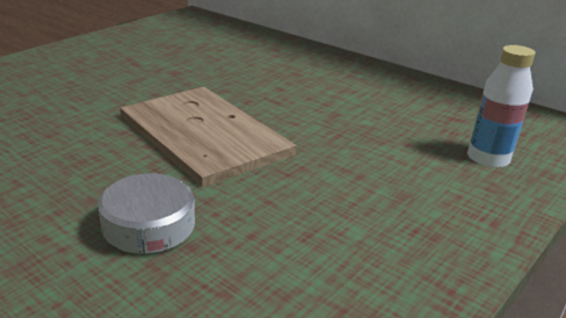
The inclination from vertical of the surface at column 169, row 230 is 1°.
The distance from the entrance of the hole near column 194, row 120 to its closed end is 3 mm.
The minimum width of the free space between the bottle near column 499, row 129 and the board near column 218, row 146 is 197 mm.
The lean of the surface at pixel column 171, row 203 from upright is 90°.
